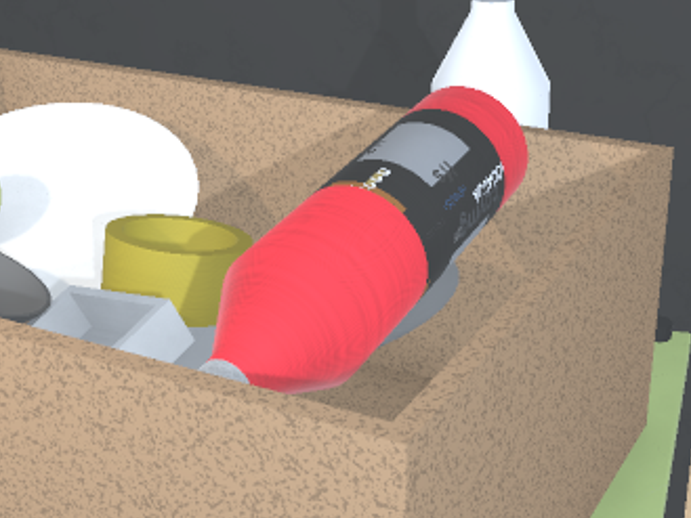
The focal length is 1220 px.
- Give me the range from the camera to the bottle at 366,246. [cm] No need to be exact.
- 65 centimetres
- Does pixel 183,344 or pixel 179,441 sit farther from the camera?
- pixel 183,344
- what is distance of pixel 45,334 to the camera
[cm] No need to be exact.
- 60 centimetres
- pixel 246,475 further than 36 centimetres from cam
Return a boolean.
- true
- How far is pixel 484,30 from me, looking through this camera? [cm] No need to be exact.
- 88 centimetres
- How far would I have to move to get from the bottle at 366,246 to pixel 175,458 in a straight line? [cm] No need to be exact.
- 16 centimetres
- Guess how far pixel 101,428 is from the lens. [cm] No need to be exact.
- 59 centimetres
